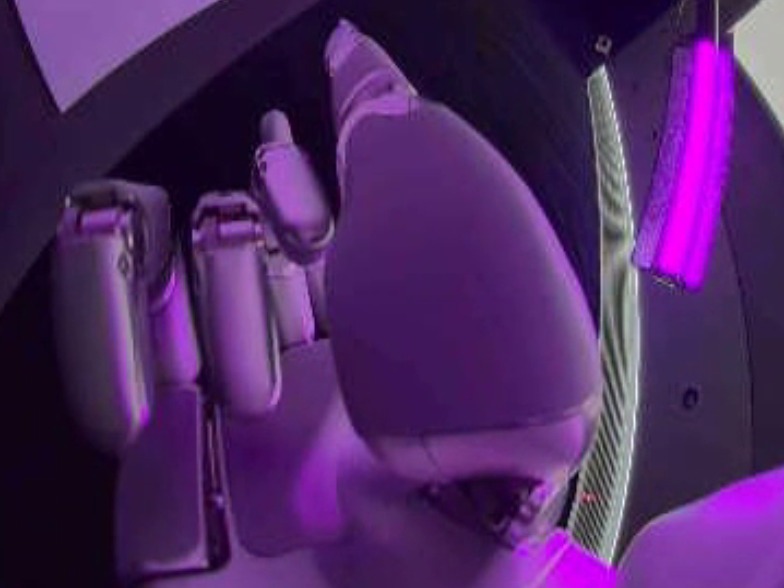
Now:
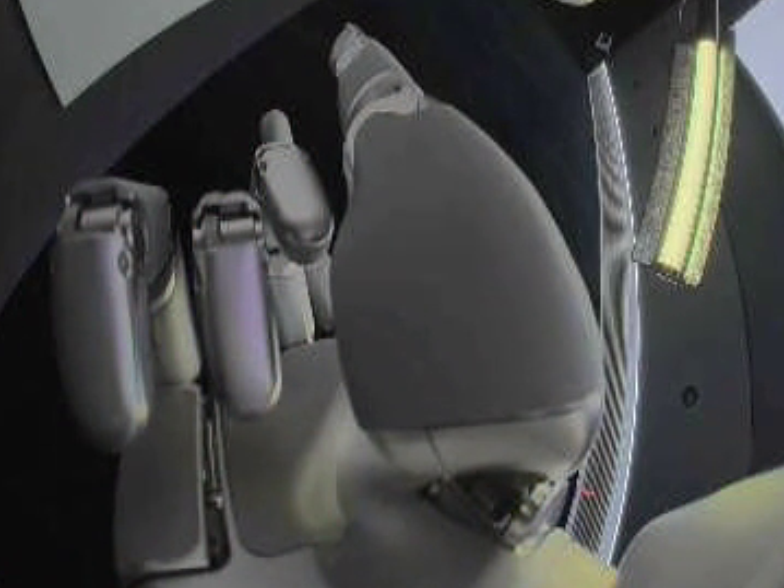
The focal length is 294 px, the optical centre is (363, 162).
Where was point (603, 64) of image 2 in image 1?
[603, 67]
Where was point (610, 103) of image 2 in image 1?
[609, 108]
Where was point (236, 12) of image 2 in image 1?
[235, 16]
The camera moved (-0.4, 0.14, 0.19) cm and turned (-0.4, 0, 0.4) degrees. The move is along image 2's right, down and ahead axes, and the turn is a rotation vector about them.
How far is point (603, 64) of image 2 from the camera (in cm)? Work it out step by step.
In image 1: (603, 67)
Lens distortion: too large to triangulate
Depth by eye ≈ 201.4 cm
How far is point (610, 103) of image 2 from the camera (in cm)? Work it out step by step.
In image 1: (609, 108)
Lens distortion: too large to triangulate
Depth by eye ≈ 174.9 cm
